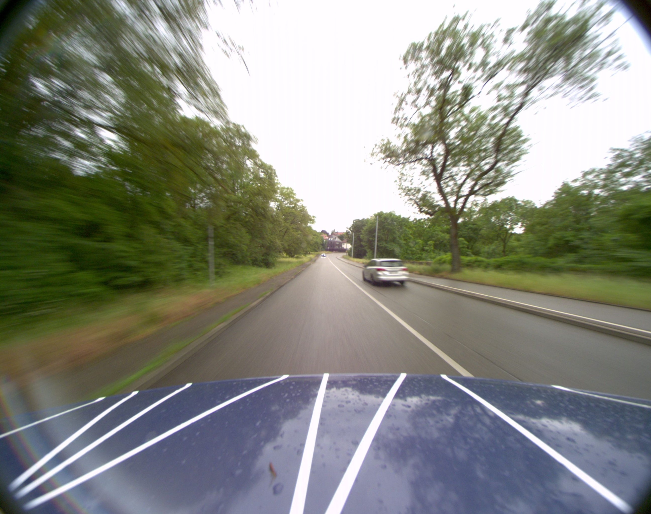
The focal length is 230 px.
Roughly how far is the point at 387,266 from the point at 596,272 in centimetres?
1040

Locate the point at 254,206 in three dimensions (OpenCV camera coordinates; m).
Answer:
(-4.24, -3.14, 13.48)

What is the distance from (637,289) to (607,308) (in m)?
2.91

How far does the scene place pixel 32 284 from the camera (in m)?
4.61

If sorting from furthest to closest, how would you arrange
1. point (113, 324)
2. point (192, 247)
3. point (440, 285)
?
point (440, 285) > point (192, 247) > point (113, 324)

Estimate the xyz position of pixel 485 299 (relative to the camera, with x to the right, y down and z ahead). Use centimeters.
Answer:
(557, 141, 801)

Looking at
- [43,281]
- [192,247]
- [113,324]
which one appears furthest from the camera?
[192,247]

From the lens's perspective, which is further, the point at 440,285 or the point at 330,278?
the point at 330,278

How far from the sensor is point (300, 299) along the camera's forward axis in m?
9.04

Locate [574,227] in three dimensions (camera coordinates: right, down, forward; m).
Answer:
(27.49, -3.56, 25.36)

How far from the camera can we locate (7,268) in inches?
170

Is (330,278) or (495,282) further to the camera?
(330,278)

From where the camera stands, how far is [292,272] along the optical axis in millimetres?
21200

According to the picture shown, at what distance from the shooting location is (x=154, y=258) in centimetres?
804

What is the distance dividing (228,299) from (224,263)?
5484 millimetres

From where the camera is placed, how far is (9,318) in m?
4.28

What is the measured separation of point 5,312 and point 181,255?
19.7ft

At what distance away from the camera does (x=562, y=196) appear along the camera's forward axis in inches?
1102

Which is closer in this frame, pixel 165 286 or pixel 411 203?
pixel 165 286

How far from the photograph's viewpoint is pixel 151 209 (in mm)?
8946

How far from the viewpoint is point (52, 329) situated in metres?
4.53

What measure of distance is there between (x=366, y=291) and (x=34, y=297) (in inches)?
400

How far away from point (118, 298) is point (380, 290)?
9741 mm
